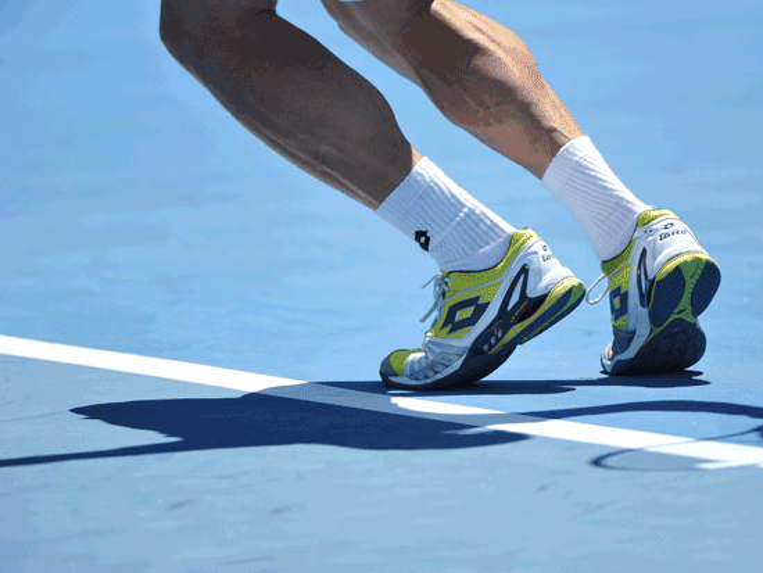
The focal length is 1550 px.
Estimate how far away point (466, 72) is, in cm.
212.0
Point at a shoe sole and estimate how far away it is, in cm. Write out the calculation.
Location: (511, 340)
Opposite edges: (396, 389), (584, 286)
Span in the image = √((584 - 396)² + (389 - 286)²) = 214 px
Actual span ≈ 27.4 cm
Distance from the camera = focal length · actual span / span in the image = 1550 · 27.4 / 214 = 198.5 cm
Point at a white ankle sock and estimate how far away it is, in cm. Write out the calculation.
Location: (446, 221)
Opposite edges: (397, 187), (502, 257)
Span in the image = √((502 - 397)² + (257 - 187)²) = 126 px
Actual span ≈ 16.3 cm
Distance from the camera = focal length · actual span / span in the image = 1550 · 16.3 / 126 = 200.5 cm
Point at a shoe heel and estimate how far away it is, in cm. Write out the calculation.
Location: (683, 289)
Opposite edges: (651, 322), (712, 258)
Span in the image = √((712 - 651)² + (322 - 258)²) = 88 px
Actual span ≈ 11.4 cm
Distance from the camera = focal length · actual span / span in the image = 1550 · 11.4 / 88 = 200.8 cm
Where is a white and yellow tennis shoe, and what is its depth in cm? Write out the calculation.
Location: (486, 317)
Opposite edges: (389, 386), (559, 264)
Span in the image = √((559 - 389)² + (386 - 264)²) = 209 px
Actual span ≈ 26.8 cm
Distance from the camera = focal length · actual span / span in the image = 1550 · 26.8 / 209 = 198.8 cm
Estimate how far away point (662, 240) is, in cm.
200.3
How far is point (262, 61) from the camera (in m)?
2.024
